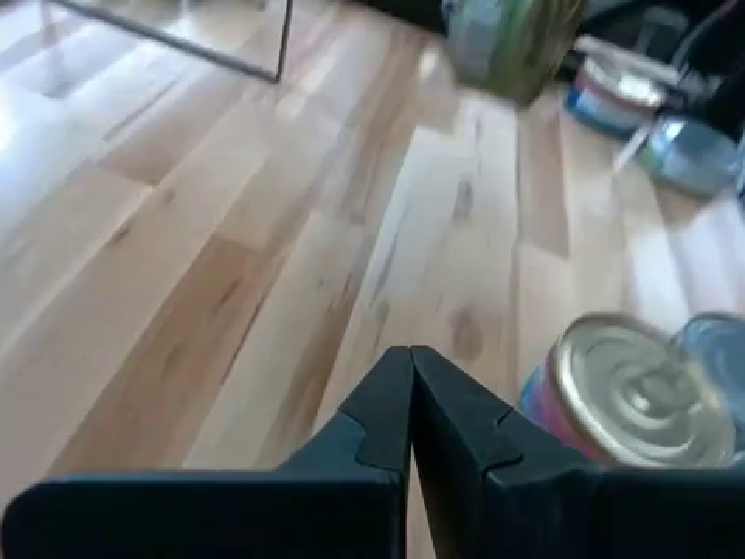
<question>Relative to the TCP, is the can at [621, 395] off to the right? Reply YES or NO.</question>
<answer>YES</answer>
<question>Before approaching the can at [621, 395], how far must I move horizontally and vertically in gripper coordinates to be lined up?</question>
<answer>right: 10.6 cm, down: 7.1 cm</answer>
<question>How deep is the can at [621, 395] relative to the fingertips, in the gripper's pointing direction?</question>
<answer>10.3 cm</answer>
